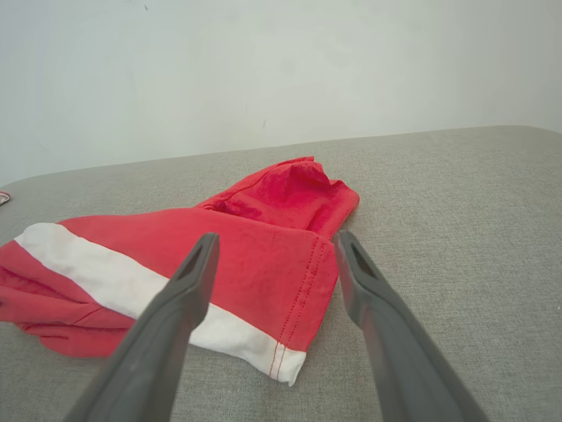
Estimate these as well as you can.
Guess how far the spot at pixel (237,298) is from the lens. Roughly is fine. about 7 inches
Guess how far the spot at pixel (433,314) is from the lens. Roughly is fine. about 7 inches
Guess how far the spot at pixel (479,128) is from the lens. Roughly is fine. about 18 inches
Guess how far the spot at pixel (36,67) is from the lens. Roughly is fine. about 25 inches
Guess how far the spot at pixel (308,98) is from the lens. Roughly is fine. about 24 inches
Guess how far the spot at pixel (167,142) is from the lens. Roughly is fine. about 27 inches
